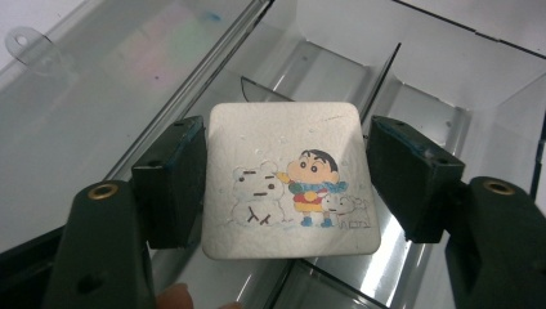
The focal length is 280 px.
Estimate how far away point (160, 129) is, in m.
0.148
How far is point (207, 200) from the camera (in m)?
0.087
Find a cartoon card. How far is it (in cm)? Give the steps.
Pixel: (290, 207)
Edges: (206, 181), (368, 177)
Apparent size = sqrt((368 - 206)**2 + (181 - 177)**2) = 162 px
Physical size ~ 5.2 cm
Distance = focal length * physical size / apparent size = 280 * 5.2 / 162 = 9.0 cm
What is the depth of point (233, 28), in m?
0.177
